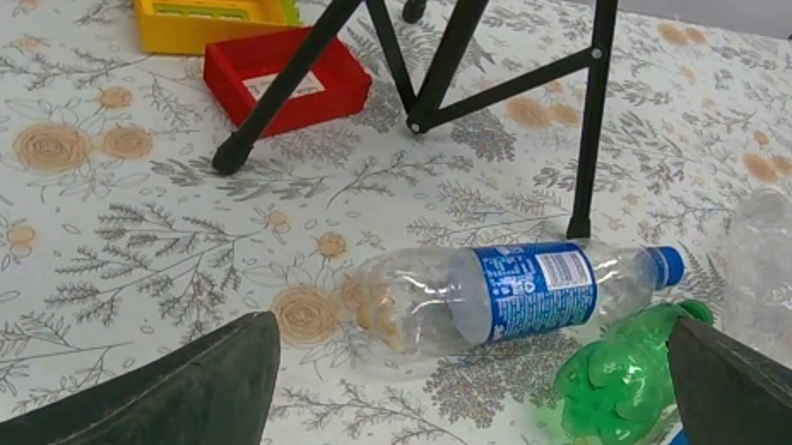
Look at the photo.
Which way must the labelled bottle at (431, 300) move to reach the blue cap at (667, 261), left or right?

right

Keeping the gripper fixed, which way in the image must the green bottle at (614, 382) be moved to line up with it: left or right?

left

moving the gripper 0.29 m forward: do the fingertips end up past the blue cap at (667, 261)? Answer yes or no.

yes

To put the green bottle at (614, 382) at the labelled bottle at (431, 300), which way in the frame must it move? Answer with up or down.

up

